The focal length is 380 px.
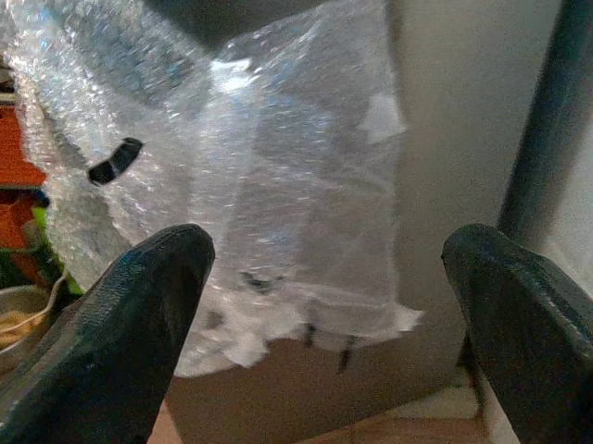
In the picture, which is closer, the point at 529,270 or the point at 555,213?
the point at 529,270

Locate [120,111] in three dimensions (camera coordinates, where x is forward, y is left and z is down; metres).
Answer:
(0.293, 0.137, -0.084)

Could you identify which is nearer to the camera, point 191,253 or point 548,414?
point 548,414

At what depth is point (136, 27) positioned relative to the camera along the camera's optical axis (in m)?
0.288

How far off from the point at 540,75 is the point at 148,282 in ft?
1.657

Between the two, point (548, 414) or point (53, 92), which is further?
point (53, 92)

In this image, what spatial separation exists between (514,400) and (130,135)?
0.297m

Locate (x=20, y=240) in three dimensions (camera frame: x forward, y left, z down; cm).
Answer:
(96.0, 70.2, 5.6)

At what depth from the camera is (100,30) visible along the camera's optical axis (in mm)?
284

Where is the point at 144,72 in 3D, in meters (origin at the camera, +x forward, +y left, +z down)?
(0.295, 0.119, -0.115)

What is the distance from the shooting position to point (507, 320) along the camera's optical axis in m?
0.075

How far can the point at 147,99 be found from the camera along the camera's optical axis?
0.975ft

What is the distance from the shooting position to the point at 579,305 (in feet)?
0.203

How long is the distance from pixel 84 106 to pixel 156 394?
28.6cm

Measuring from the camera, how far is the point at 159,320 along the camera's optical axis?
0.072 m

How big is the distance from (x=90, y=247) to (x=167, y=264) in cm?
31.5

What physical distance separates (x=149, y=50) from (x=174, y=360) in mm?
281

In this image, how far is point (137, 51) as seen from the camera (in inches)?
11.49

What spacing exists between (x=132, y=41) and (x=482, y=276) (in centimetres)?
30.5

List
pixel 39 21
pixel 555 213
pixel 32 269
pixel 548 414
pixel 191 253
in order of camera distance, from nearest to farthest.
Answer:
pixel 548 414, pixel 191 253, pixel 39 21, pixel 555 213, pixel 32 269

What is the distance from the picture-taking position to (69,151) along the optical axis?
0.997 feet

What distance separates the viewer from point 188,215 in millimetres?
316

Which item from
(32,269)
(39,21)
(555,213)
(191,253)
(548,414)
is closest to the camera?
(548,414)
